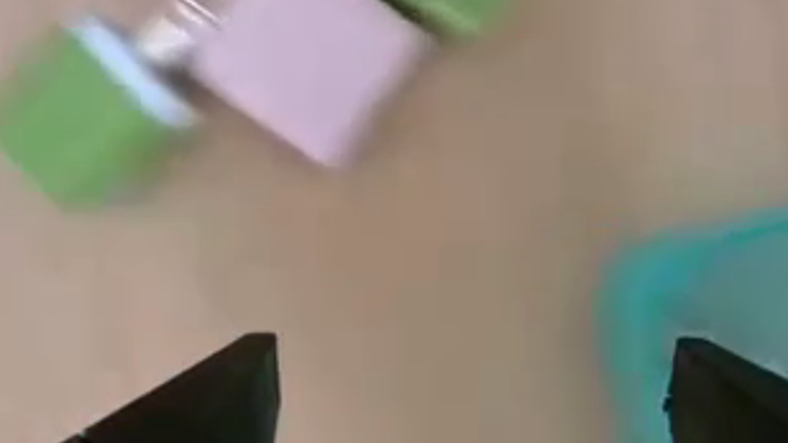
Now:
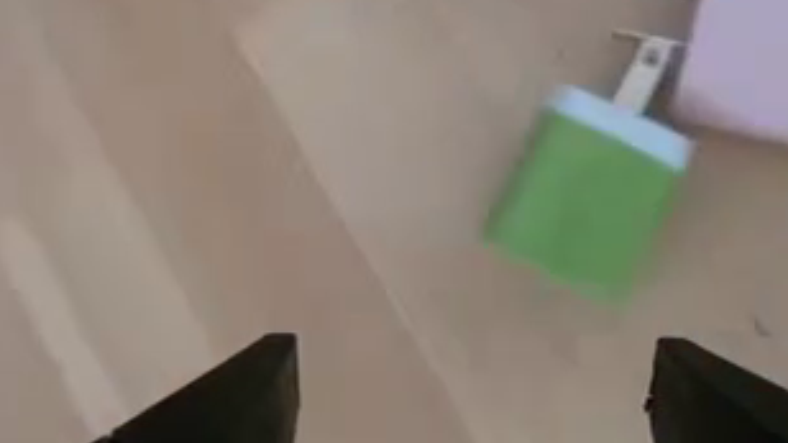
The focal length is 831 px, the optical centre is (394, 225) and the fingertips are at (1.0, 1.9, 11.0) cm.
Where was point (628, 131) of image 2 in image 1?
[126, 72]
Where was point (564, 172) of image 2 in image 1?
[55, 85]
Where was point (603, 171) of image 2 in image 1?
[89, 97]
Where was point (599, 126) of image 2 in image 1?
[103, 59]
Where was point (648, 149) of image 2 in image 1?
[137, 94]
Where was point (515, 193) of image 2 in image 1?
[9, 87]
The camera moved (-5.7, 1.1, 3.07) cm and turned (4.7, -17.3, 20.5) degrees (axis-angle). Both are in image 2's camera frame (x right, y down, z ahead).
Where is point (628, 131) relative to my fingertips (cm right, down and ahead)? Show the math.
Match in image 1: (126, 72)
Lens distortion: small
Without the rotation = (126, 72) rotated by (-4.7, 17.3, -20.5) degrees = (360, 201)
Disparity in x = 360 - 628 = -268 px
Pixels from centre = 360 - 394 = -34 px
Depth = (focal length * move right - pixels from centre * move ahead) / disparity = (831 * (-5.7) - (-34) * 3.07) / (-268) = (-4736.7 - (-104.38)) / (-268) = -4632.32 / (-268) = 17.3 cm
Right of the camera = (x - centre x) * depth / focal length = (628 - 394) * 17.3 / 831 = 4.9 cm
Down from the camera = (y - centre y) * depth / focal length = (131 - 225) * 17.3 / 831 = -2.0 cm
Offset = (right, down, depth) - fingertips = (4.9, -2.0, 17.3) - (1.0, 1.9, 11.0) = (3.9, -3.9, 6.3) cm
Between the fingers? no
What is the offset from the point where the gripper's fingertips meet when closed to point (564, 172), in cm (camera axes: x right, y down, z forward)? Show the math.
Match in image 1: (55, 85)
Lens distortion: small
Without the rotation = (55, 85) rotated by (-4.7, 17.3, -20.5) degrees = (306, 236)
Disparity in x = 306 - 564 = -258 px
Pixels from centre = 306 - 394 = -88 px
Depth = (focal length * move right - pixels from centre * move ahead) / disparity = (831 * (-5.7) - (-88) * 3.07) / (-258) = (-4736.7 - (-270.16)) / (-258) = -4466.54 / (-258) = 17.3 cm
Right of the camera = (x - centre x) * depth / focal length = (564 - 394) * 17.3 / 831 = 3.5 cm
Down from the camera = (y - centre y) * depth / focal length = (172 - 225) * 17.3 / 831 = -1.1 cm
Offset = (right, down, depth) - fingertips = (3.5, -1.1, 17.3) - (1.0, 1.9, 11.0) = (2.5, -3.0, 6.3) cm
Between the fingers? no
